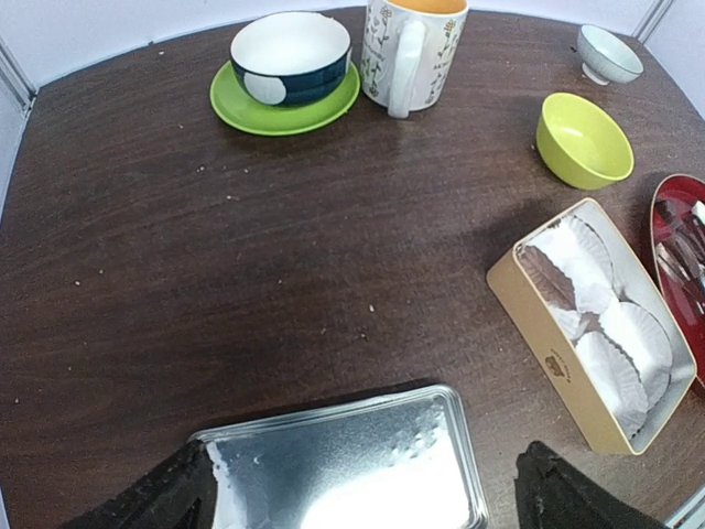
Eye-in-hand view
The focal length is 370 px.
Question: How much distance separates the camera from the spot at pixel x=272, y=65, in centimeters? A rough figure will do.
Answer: 32 centimeters.

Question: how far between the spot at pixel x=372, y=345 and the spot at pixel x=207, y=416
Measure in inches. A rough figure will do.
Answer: 5 inches.

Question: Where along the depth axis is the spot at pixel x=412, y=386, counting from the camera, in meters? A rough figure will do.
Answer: 0.26 meters.

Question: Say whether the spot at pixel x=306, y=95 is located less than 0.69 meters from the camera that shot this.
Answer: Yes.

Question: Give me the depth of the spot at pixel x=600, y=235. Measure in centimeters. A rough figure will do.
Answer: 29 centimeters.

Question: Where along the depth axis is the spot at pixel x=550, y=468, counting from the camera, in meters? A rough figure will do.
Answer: 0.07 meters.

